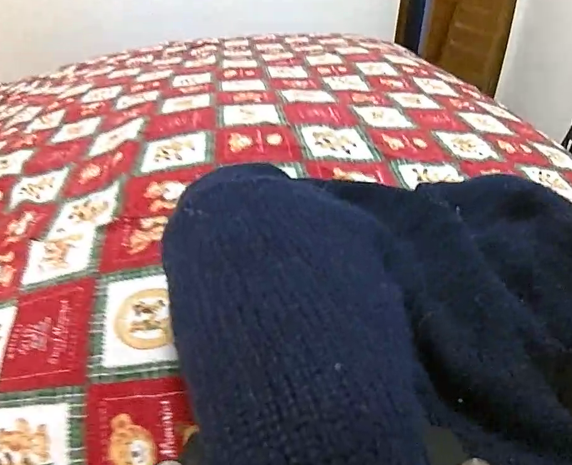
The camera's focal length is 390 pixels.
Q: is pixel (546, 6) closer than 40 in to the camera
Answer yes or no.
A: No.
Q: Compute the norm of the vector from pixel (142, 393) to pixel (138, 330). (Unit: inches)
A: That's roughly 1.9 in.
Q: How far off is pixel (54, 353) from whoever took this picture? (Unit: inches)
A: Somewhere near 8.6 in.
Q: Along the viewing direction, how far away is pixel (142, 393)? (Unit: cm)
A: 19.6 cm.
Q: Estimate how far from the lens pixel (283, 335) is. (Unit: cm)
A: Close to 9.0 cm.
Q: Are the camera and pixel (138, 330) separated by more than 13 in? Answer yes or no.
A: No.
